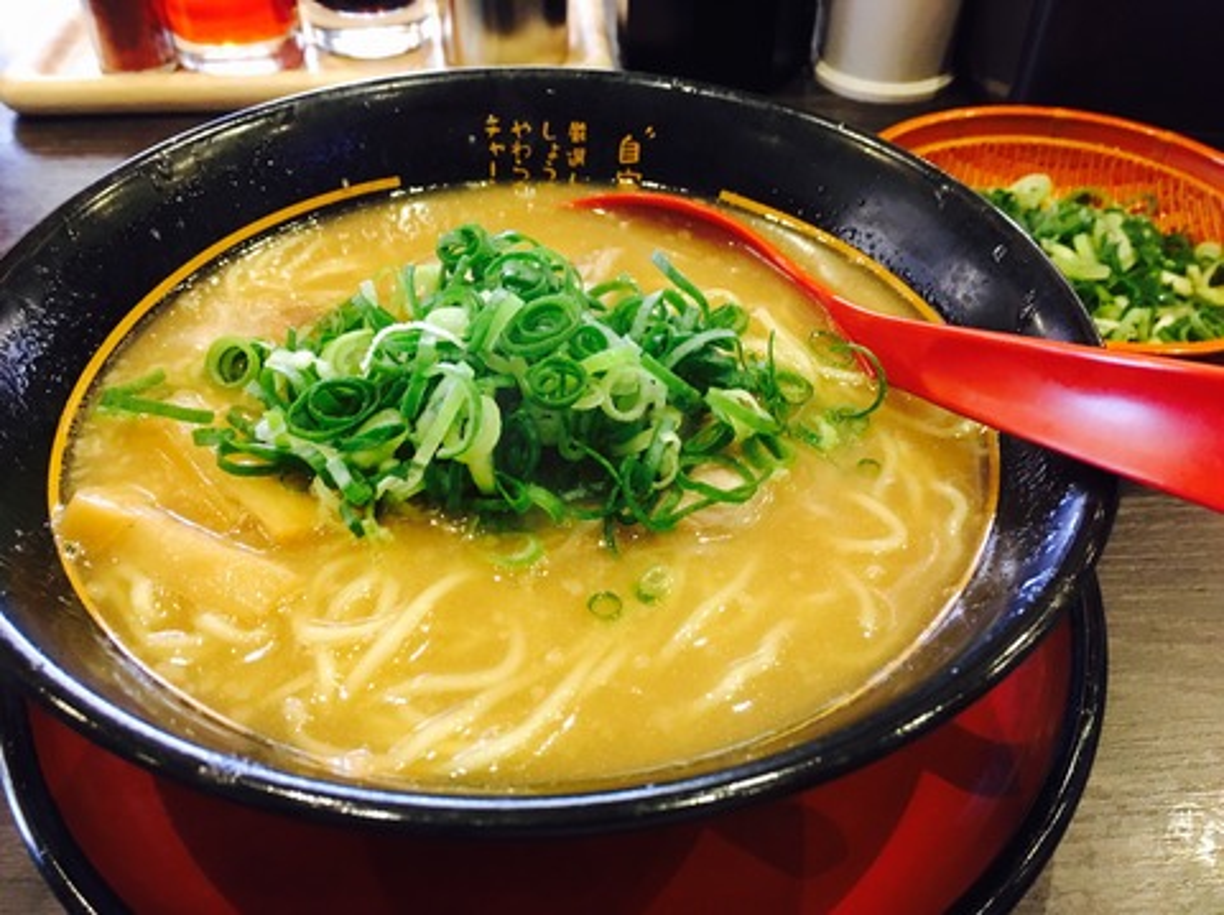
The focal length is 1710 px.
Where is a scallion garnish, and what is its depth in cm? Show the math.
Pixel: (516, 393)
Edges: (110, 393), (875, 401)
Span in the image = sqrt((875 - 110)^2 + (401 - 393)^2) = 765 px
Physical span ≈ 13.5 cm
Depth = focal length * physical span / span in the image = 1710 * 13.5 / 765 = 30.2 cm
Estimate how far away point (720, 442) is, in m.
0.309
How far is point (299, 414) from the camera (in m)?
0.299
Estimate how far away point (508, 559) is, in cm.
29.6
